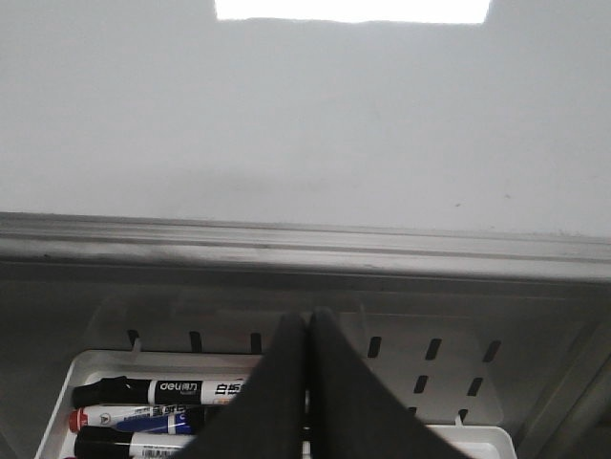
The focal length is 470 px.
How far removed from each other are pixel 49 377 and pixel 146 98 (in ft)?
0.807

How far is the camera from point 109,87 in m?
0.206

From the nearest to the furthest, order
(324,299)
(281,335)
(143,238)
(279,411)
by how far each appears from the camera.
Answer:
(279,411)
(281,335)
(143,238)
(324,299)

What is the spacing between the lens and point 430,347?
0.305 m

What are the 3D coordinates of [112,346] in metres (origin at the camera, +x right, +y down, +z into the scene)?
(-0.133, 0.086, 0.318)

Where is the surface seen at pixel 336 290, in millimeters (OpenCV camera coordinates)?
(12, 31, 207)

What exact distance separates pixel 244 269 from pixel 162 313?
12.6 cm

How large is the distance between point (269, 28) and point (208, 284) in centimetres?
11.7

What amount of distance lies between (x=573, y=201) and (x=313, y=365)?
0.159m

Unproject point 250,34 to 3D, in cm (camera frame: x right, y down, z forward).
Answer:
(-2.6, -8.3, 21.0)

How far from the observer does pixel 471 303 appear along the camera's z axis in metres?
0.268

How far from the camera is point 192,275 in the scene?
0.201 meters

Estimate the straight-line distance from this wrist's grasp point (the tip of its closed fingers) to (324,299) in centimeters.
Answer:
14.3

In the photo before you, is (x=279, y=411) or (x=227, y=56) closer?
(x=279, y=411)

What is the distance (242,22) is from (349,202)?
0.094m

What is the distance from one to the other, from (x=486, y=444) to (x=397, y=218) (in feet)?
0.857

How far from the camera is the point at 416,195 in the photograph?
0.201 m

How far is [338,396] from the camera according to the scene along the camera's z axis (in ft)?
0.252

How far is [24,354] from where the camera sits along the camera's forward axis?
32.7cm

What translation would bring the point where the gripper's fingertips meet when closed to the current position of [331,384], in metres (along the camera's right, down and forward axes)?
(0.003, -0.003, -0.037)

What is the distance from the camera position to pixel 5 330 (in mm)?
311

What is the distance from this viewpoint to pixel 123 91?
20.6 cm

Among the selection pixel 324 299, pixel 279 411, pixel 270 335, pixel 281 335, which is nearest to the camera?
pixel 279 411

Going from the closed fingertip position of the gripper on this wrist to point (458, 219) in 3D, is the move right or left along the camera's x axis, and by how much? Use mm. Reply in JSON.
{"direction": "right", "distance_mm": 63}

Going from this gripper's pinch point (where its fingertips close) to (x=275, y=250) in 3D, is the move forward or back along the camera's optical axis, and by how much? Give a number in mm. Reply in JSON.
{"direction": "forward", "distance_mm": 78}

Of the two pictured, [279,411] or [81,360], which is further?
[81,360]
